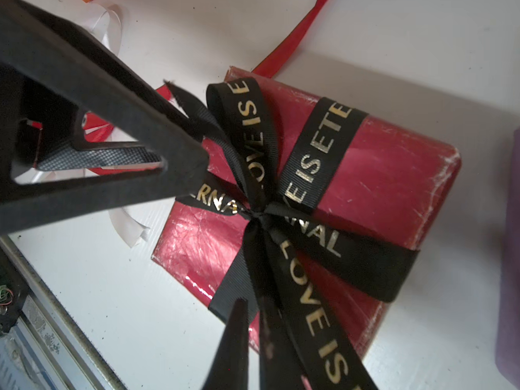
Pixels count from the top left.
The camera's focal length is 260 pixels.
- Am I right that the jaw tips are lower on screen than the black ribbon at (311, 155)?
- yes
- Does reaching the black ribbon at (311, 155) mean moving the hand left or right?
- right
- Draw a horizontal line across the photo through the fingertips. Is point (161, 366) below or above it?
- below
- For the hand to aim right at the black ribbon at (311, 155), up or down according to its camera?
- up
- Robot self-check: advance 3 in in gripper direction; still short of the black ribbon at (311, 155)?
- no
